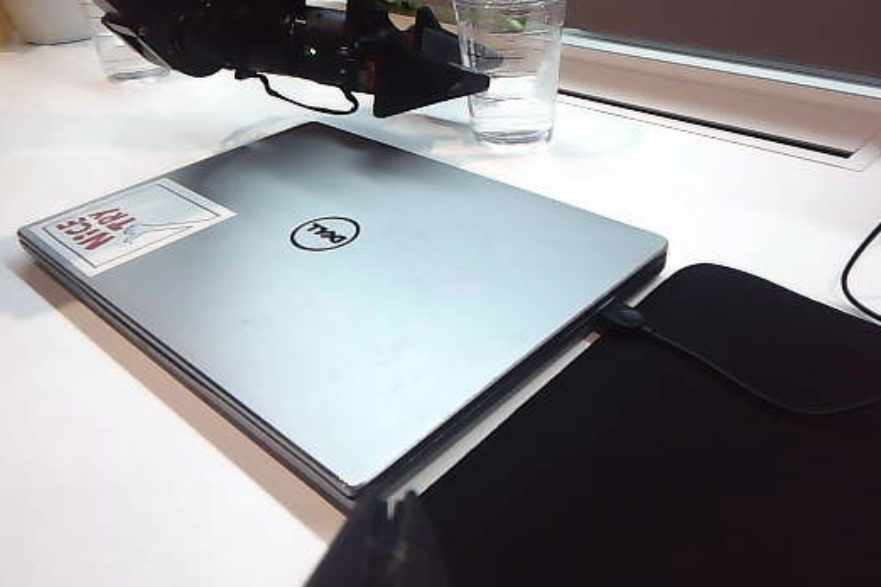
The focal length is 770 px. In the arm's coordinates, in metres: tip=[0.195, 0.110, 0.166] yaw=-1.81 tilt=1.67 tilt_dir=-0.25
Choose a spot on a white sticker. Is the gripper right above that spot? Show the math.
White sticker: pixel (127, 228)
Where the gripper would land: below the image
Gap right in the image ≈ -0.202 m
Gap up in the image ≈ 0.342 m
Image right, in the arm's axes = (cos(yaw), sin(yaw)) = (cos(-1.81), sin(-1.81)) = (-0.237, -0.972)
Image up, in the arm's axes = (-sin(yaw), cos(yaw)) = (0.972, -0.237)
Move = gap right × image right + gap up × image up = -0.202 × (-0.237, -0.972) + 0.342 × (0.972, -0.237) = (0.380, 0.115) m
New position = tip + move = (0.195, 0.110) + (0.380, 0.115) = (0.575, 0.225) m
Length of the move = √(0.380² + 0.115²) = 0.397 m
Lined up (within 0.02 m)? 0.397 ≥ 0.02, so no
